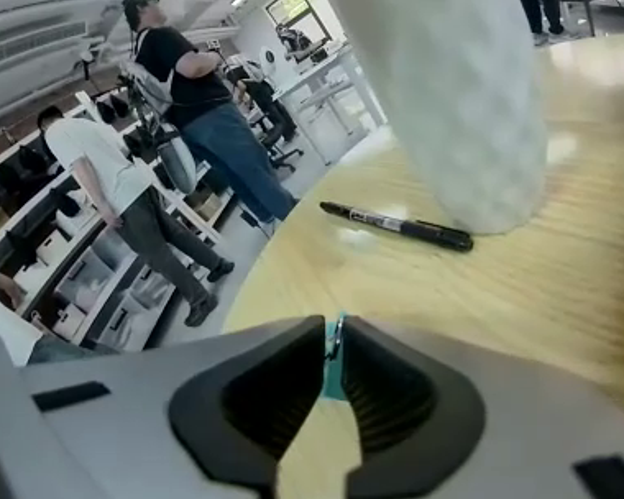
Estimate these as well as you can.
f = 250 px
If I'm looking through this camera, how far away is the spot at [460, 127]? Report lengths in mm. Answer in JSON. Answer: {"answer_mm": 76}
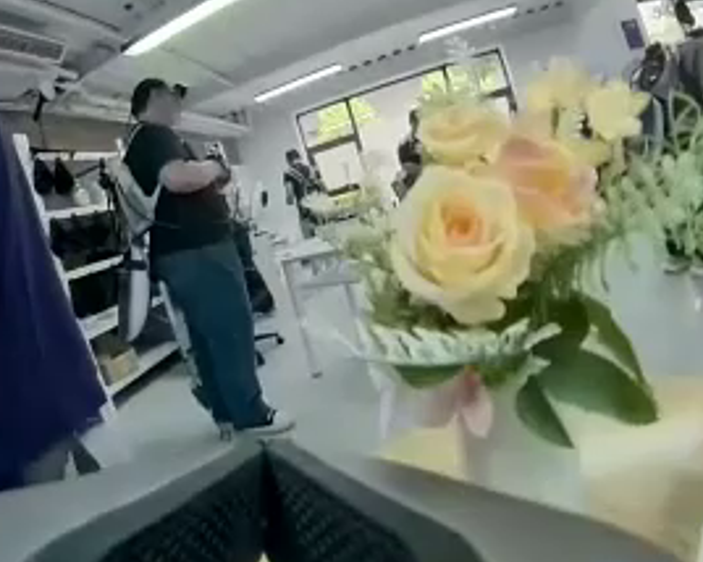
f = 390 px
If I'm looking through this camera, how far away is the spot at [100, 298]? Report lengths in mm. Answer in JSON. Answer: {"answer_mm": 2406}
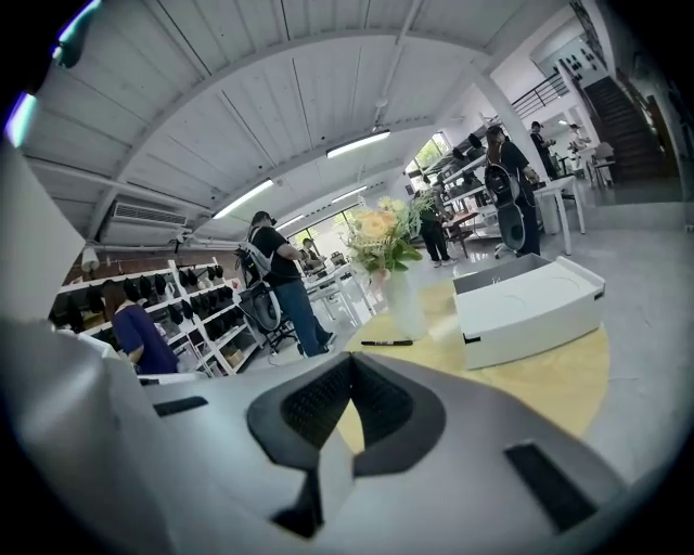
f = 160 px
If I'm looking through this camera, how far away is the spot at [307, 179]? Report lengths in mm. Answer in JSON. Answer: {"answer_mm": 3402}
